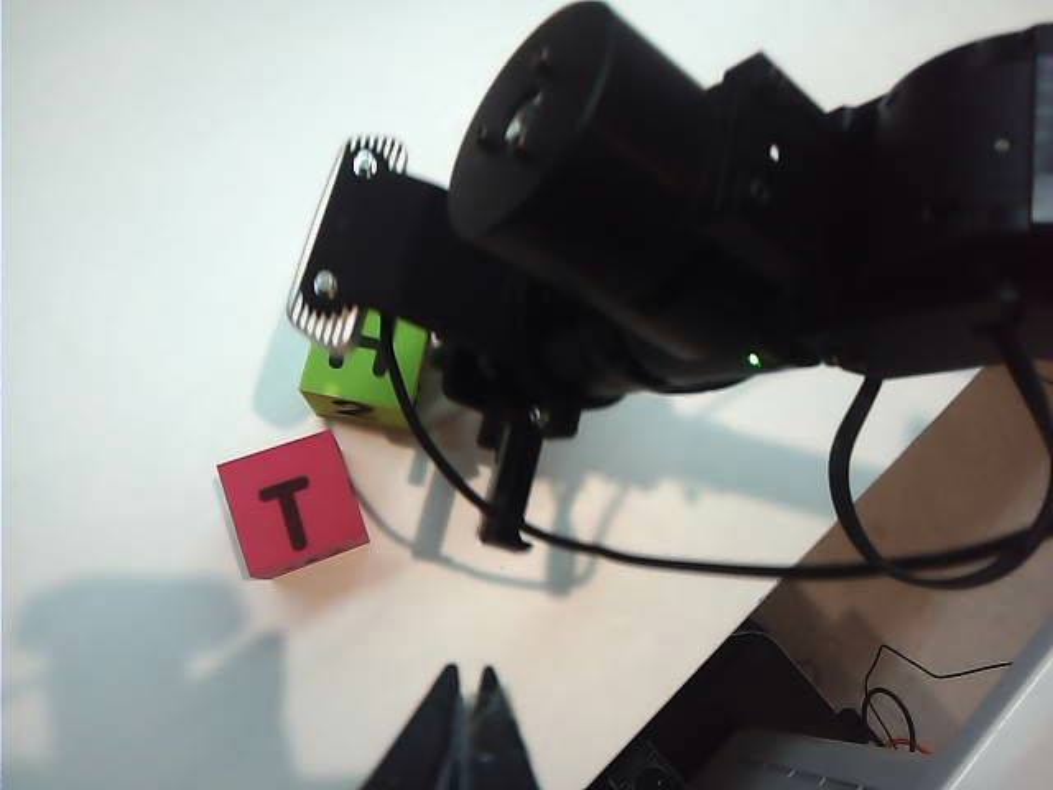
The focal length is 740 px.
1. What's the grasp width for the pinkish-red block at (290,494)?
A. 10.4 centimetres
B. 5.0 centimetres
B
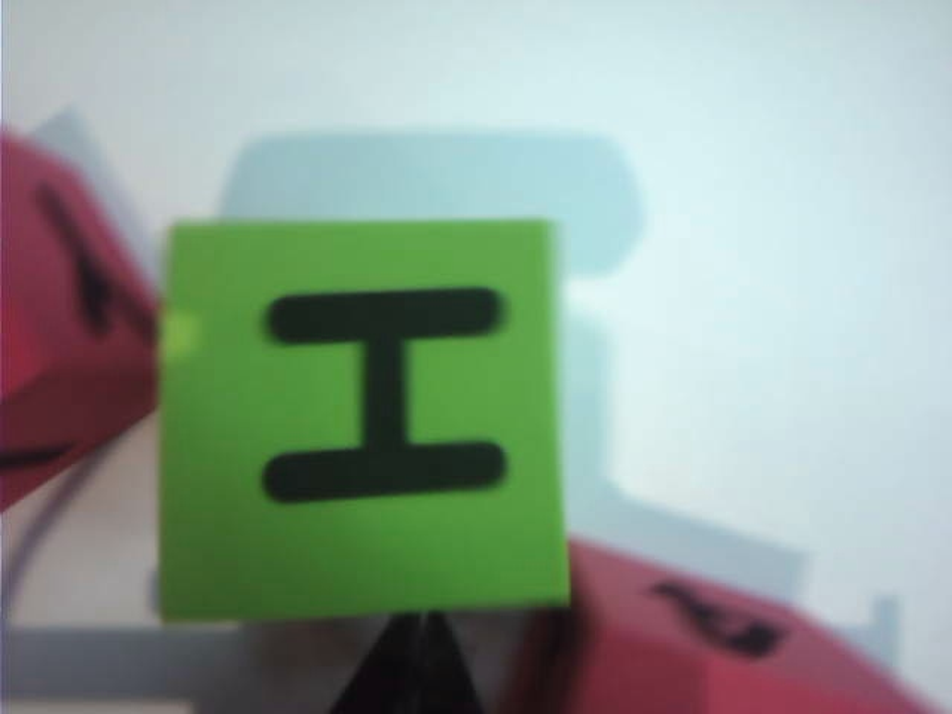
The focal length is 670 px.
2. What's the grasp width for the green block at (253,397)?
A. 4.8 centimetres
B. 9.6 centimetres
A
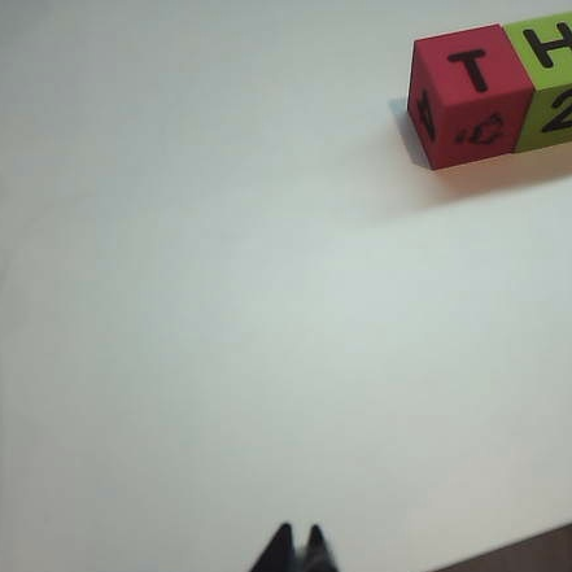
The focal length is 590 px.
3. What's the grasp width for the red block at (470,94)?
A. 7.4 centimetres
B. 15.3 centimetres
A
